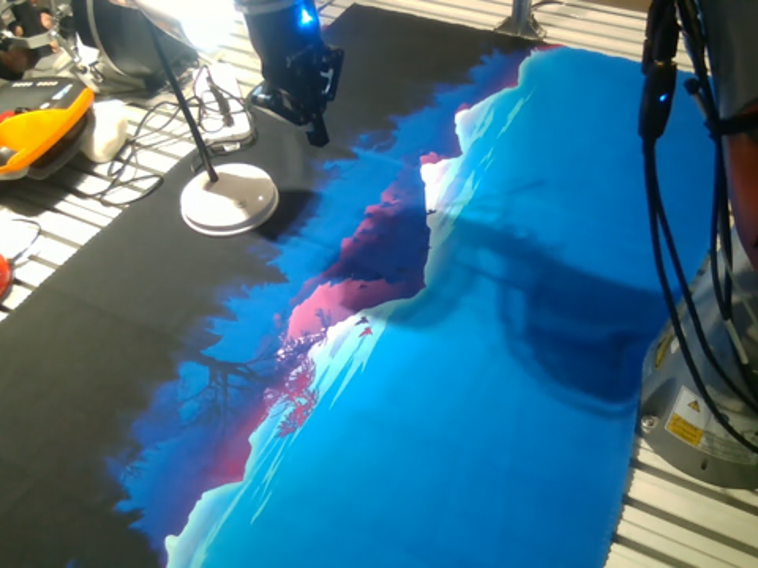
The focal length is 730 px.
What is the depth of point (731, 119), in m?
0.505
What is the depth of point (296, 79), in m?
0.761
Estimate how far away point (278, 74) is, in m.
0.746
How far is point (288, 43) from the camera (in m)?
0.720
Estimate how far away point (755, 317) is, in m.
0.658
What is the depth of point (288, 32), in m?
0.712
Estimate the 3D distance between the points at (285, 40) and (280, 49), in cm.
1.2
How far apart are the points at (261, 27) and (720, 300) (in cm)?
51.2
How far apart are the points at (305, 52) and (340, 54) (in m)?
0.052
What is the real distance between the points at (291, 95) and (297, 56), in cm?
4.8
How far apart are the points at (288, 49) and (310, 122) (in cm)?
10.2
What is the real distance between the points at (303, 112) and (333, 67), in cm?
6.3
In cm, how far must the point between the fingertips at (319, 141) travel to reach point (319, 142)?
1.5
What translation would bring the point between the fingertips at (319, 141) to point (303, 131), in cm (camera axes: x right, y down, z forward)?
-1.5, -0.6, -2.2
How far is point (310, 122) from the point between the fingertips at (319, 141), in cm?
3.6
